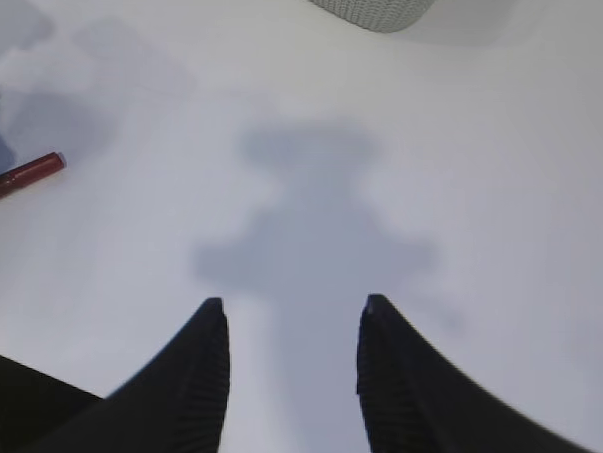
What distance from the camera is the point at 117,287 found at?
336mm

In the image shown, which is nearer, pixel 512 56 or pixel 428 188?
pixel 428 188

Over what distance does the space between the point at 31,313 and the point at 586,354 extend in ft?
1.249

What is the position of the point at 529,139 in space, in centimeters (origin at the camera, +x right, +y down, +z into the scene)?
(17.7, -6.8, 38.4)

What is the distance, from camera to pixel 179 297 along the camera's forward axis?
1.110 feet

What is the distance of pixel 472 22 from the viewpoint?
0.403 meters

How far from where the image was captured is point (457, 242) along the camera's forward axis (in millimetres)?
362

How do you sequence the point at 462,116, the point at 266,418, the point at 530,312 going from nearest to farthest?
the point at 266,418 → the point at 530,312 → the point at 462,116

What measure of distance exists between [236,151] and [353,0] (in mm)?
140

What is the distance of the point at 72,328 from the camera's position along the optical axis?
0.328m

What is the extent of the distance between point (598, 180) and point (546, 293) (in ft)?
0.330

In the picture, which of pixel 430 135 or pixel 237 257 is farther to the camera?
pixel 430 135

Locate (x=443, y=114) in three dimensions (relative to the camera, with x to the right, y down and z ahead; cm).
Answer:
(11.1, -8.8, 38.3)

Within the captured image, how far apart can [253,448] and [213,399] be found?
0.817ft

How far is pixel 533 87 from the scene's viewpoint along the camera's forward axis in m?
0.395

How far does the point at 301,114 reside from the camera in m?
0.373

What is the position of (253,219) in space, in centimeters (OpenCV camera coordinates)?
(-3.5, -0.5, 35.4)

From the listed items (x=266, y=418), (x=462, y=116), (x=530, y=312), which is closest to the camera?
(x=266, y=418)

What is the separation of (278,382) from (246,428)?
0.034 meters

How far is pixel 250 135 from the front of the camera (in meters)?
0.367

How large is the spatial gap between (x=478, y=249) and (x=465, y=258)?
12 millimetres

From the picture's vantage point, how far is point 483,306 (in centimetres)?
35.4

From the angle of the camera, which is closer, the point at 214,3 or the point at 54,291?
the point at 54,291
